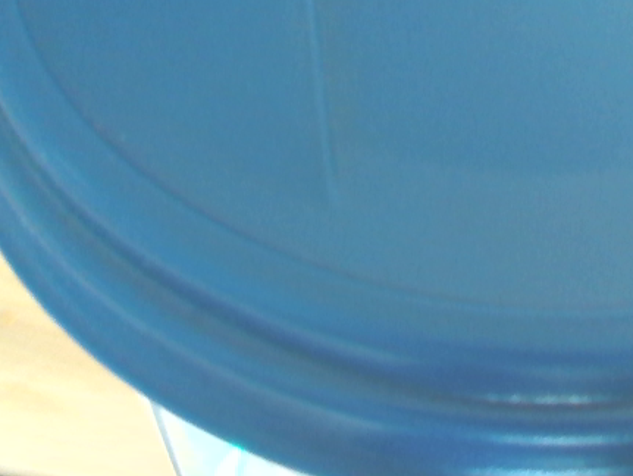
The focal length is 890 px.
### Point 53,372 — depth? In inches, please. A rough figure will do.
~16 in.

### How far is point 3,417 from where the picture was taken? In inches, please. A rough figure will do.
~16 in.

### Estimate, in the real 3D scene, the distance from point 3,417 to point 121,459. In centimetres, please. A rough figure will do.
~5 cm.

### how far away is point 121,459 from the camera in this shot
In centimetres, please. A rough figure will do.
~41 cm.

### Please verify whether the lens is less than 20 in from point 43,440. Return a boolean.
True

